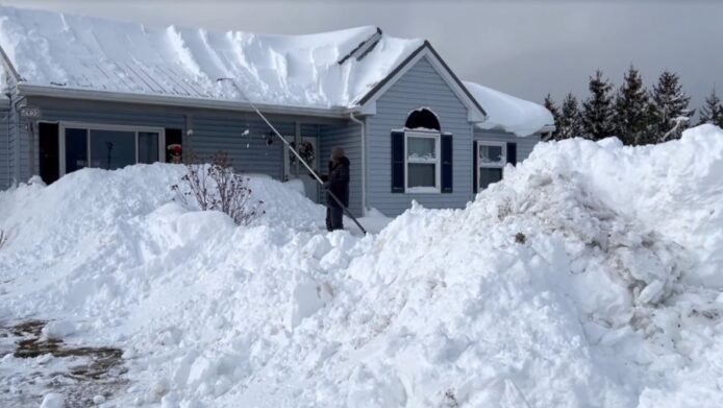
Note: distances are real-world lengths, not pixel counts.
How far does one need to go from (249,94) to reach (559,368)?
12.1m

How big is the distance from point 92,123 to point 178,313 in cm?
882

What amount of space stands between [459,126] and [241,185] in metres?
7.58

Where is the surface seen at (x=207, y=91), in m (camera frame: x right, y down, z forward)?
(-3.30, -2.41, 14.53)

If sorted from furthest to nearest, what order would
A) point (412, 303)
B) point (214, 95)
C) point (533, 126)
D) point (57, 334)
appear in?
point (533, 126), point (214, 95), point (57, 334), point (412, 303)

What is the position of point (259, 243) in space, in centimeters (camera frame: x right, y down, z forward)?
(-115, 45, 770)

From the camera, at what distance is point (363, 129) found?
15790 mm

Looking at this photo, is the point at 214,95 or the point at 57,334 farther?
the point at 214,95

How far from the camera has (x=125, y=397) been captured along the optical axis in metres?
4.87

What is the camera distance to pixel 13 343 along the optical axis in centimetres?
626

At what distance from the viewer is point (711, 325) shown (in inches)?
175

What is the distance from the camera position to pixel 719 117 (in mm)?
42660

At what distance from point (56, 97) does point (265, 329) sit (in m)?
8.75

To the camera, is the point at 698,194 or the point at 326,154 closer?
the point at 698,194

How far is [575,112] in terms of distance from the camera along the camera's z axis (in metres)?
42.4

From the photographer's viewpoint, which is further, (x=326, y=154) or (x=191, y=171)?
(x=326, y=154)

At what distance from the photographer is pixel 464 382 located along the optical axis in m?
3.99

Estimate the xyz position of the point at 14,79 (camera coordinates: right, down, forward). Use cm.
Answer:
(-657, -234, 1280)

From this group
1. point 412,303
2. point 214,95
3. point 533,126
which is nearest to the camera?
point 412,303

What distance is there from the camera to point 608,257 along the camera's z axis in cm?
500

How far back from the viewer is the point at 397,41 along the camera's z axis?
58.5ft

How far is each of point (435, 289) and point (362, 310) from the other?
75cm

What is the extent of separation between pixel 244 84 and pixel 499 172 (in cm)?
804
